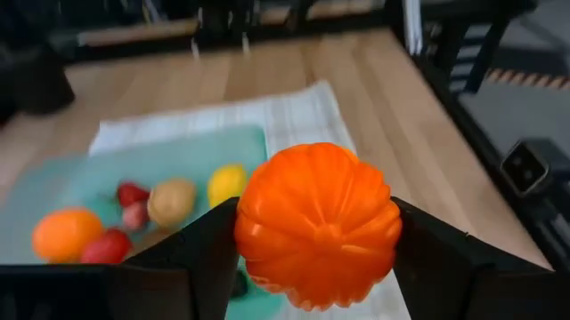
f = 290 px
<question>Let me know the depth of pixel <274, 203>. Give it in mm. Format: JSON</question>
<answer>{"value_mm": 76}</answer>
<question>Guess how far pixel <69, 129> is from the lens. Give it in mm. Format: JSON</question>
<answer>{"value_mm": 473}</answer>
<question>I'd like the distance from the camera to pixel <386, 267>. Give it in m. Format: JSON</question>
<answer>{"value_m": 0.080}</answer>
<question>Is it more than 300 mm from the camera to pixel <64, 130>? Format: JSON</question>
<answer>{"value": true}</answer>
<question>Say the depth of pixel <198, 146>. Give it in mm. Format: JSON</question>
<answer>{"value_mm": 395}</answer>
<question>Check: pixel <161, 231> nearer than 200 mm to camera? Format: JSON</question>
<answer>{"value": false}</answer>
